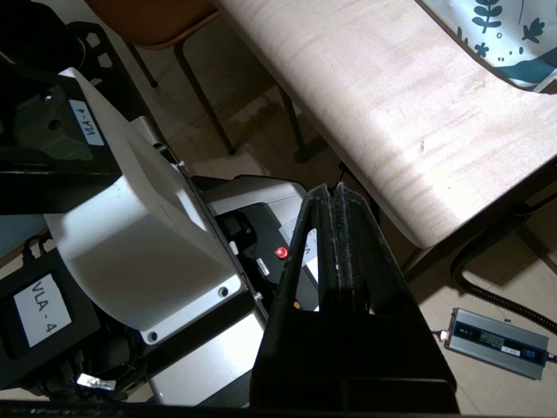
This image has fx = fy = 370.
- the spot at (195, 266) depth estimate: 37cm
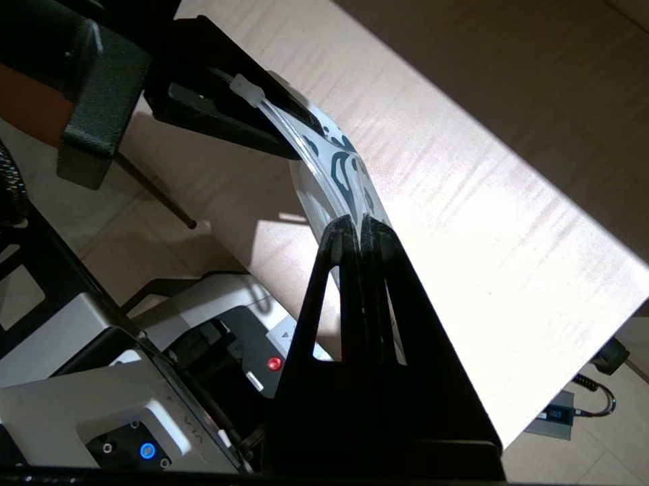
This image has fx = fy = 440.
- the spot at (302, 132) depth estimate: 19cm
